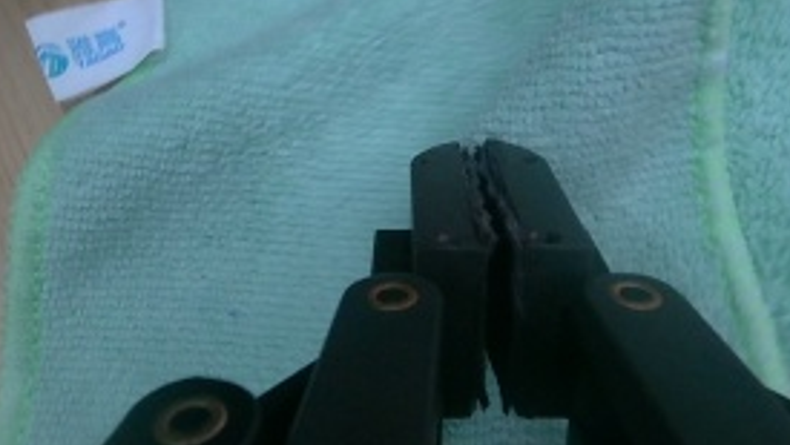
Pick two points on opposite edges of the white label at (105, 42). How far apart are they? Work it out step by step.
True span ≈ 3.0 cm
Opposite edges: (39, 62), (163, 26)
Span in pixels = √((163 − 39)² + (62 − 26)²) = 129 px
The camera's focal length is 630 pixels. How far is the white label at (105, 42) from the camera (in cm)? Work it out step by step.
Depth = focal length × true span / span in pixels = 630 × 3.0 / 129 = 14.7 cm
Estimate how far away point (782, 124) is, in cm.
10.7
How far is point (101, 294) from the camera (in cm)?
11.1
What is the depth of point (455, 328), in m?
0.076
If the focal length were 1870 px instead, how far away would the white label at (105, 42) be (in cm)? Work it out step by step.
Depth = focal length × true span / span in pixels = 1870 × 3.0 / 129 = 43.5 cm
